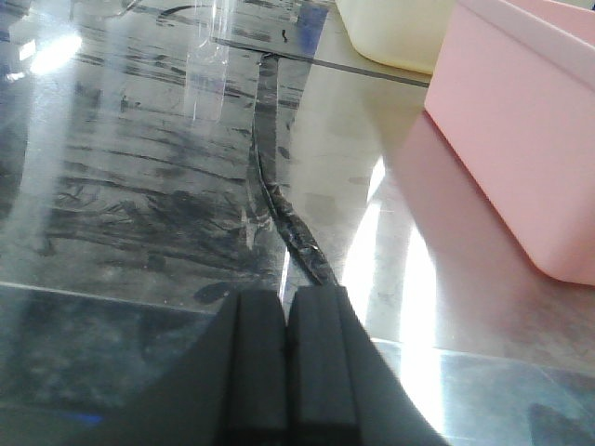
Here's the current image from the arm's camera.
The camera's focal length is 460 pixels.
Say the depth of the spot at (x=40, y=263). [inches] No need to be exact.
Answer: Approximately 7 inches.
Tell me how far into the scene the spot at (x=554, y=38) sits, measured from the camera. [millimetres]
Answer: Approximately 237 millimetres.
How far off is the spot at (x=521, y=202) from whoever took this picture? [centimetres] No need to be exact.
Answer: Approximately 26 centimetres.
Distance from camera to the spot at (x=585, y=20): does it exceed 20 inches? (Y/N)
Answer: N.
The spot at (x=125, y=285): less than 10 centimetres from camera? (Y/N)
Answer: N.
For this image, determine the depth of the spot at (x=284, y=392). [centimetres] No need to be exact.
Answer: Approximately 8 centimetres.
